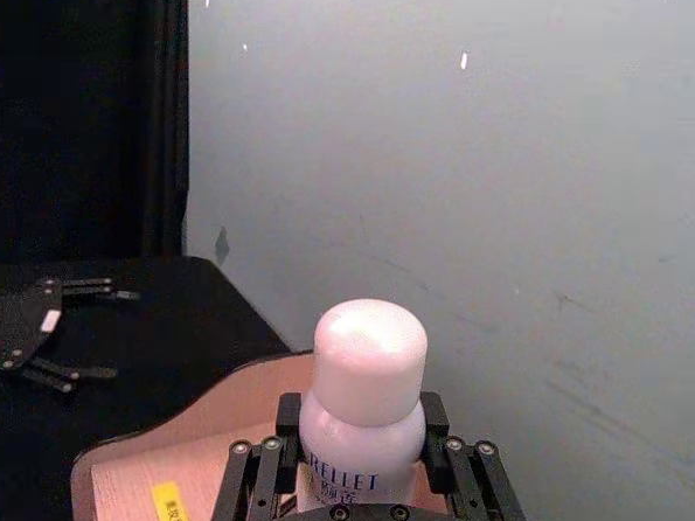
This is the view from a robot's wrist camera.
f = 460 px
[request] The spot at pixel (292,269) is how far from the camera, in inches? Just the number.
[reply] 23.8
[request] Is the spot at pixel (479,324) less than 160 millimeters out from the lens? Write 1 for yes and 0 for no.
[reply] 0
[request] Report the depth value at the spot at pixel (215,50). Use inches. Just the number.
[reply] 30.2
